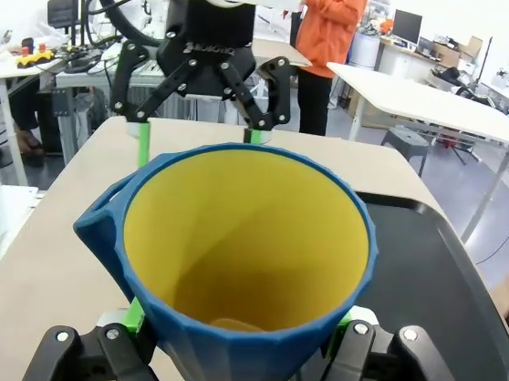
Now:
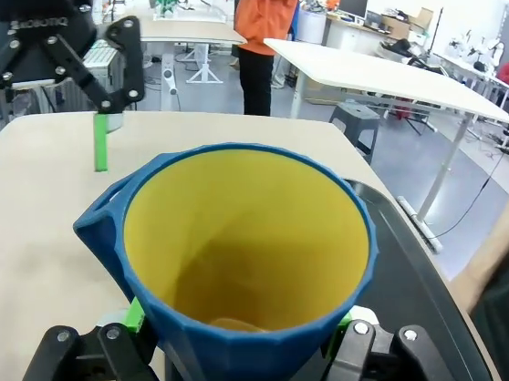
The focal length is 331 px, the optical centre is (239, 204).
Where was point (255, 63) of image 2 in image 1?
[314, 84]
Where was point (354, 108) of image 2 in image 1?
[405, 134]
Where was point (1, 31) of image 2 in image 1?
[177, 48]
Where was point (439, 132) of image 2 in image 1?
[483, 163]
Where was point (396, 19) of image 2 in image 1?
[447, 47]
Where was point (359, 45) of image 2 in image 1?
[411, 71]
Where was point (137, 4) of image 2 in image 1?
hidden
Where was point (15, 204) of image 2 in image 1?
hidden
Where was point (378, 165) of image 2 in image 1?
hidden
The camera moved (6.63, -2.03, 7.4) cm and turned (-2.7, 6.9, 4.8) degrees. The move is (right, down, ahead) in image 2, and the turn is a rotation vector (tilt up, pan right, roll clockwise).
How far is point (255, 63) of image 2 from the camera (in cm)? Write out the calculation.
Same point in image 1: (314, 84)
Lens distortion: too large to triangulate
Estimated depth ~ 166.0 cm
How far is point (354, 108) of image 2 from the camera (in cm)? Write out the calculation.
Same point in image 1: (405, 134)
Lens distortion: too large to triangulate
Estimated depth ~ 213.0 cm
